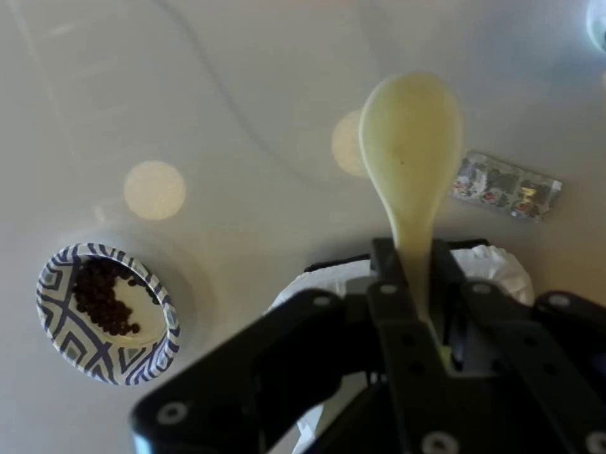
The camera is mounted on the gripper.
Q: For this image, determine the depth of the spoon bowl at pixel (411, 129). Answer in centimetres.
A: 15.8 cm
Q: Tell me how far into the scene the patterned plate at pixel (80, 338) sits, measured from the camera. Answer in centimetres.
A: 48.3 cm
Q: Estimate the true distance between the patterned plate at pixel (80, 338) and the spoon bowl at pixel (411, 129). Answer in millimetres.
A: 444 mm
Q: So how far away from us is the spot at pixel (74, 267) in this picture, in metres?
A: 0.459 m
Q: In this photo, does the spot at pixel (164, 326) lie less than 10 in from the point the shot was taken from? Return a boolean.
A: False
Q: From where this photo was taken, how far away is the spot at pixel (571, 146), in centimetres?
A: 33.3 cm
